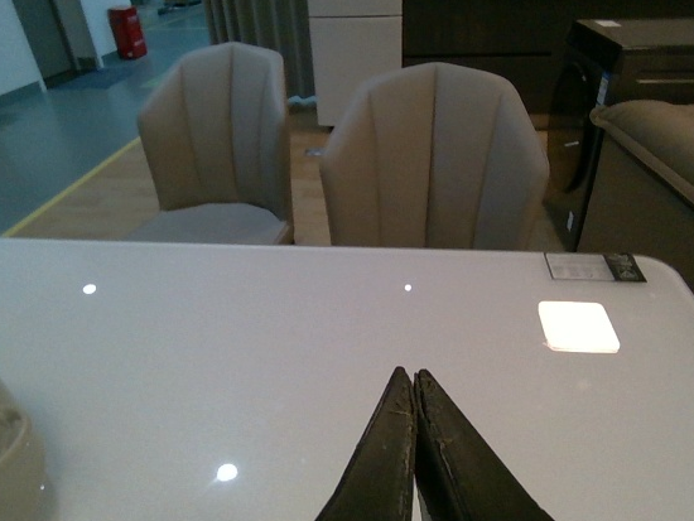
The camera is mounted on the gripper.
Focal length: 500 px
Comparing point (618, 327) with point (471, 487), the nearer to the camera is point (471, 487).
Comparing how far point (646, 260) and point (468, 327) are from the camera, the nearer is point (468, 327).
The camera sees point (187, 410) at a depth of 0.55 m.
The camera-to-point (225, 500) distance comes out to 0.45 m.
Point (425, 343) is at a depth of 0.63 m.
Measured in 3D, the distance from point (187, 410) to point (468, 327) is 0.36 m.
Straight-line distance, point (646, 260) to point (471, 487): 0.84 m.
